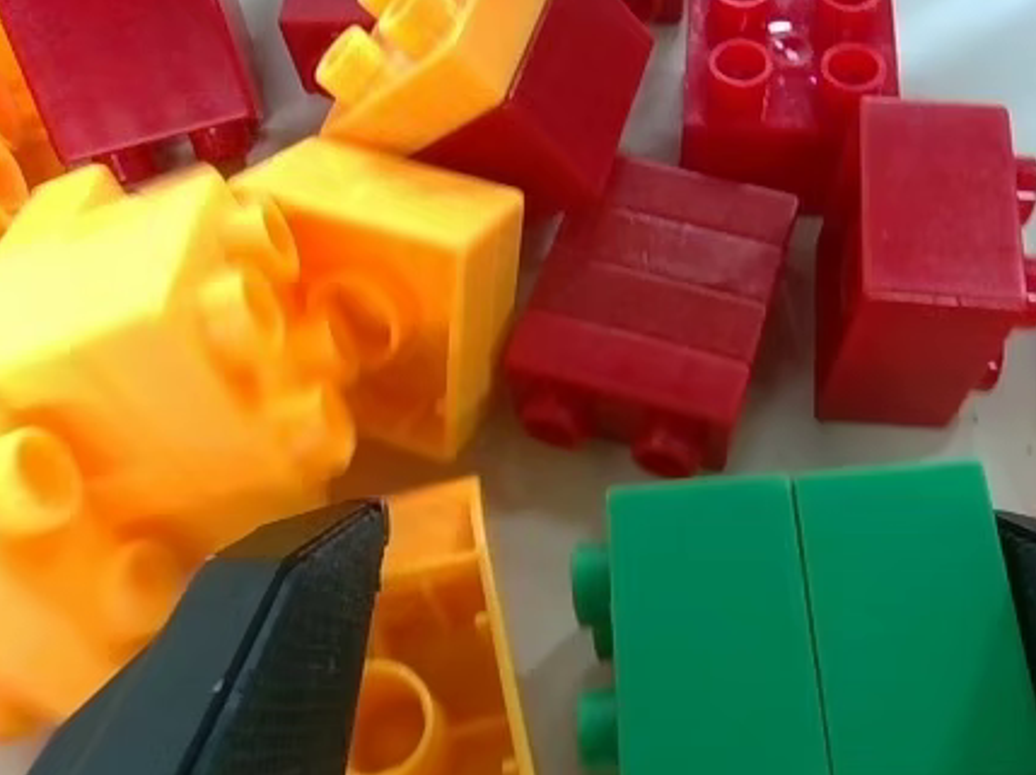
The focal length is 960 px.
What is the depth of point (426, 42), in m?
0.112
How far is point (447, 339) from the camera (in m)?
0.115
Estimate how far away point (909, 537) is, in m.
0.094
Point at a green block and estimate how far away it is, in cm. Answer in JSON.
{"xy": [918, 650], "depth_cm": 8.9}
